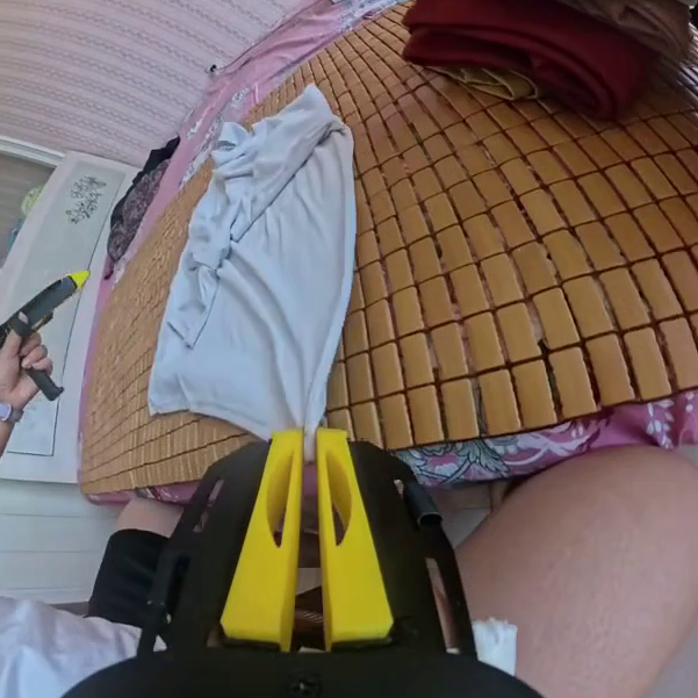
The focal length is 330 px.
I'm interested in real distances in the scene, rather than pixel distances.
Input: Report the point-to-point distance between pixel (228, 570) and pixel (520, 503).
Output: ~18.4 centimetres
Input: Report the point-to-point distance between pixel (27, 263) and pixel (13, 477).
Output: ~92.5 centimetres
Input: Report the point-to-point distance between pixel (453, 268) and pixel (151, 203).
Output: ~119.1 centimetres
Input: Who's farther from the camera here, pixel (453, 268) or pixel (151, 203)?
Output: Pixel (151, 203)
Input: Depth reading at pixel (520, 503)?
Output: ~17.3 centimetres
